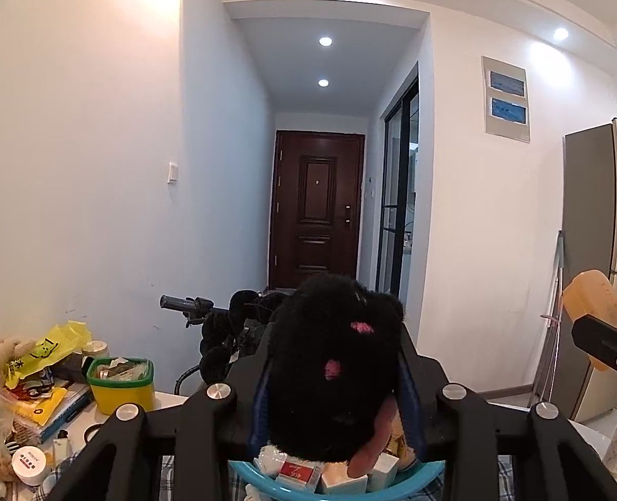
1. whats closer to the camera point (x=154, y=205) or point (x=466, y=142)
point (x=154, y=205)
2. depth of point (x=179, y=49)
(in feet) Just the number.
3.7
3. Point (x=347, y=170) and point (x=333, y=334): which of them is farther from the lens?
point (x=347, y=170)
4. How far is point (x=392, y=165) from me, looking through this camera, in feet? Just the number.
9.3
